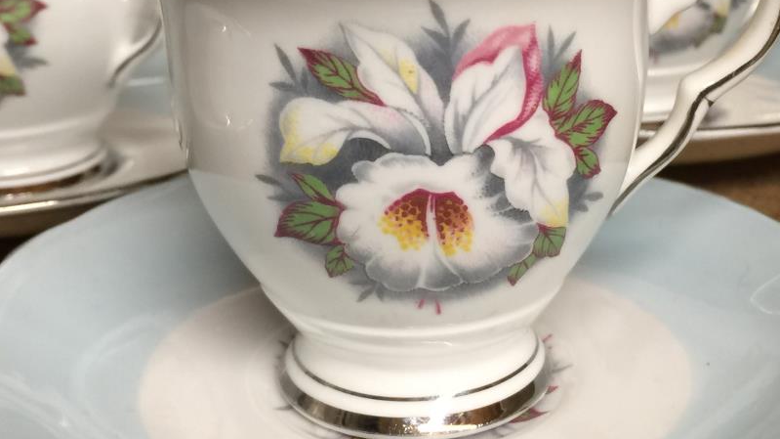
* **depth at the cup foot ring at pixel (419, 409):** 308 mm
